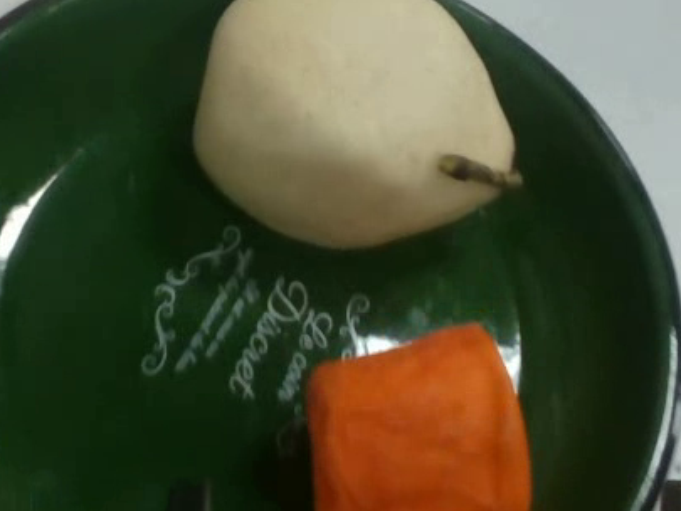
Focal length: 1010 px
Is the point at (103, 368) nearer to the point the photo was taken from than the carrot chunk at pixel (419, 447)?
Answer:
nope
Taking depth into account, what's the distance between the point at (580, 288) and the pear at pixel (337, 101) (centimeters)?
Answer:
Somewhere around 10 cm.
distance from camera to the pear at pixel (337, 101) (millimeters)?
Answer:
About 262 mm from the camera.
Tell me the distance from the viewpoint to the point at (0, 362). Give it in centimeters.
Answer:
That's 28 cm.
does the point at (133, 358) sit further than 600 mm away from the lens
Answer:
nope
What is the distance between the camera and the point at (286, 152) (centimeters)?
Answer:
Approximately 26 cm.
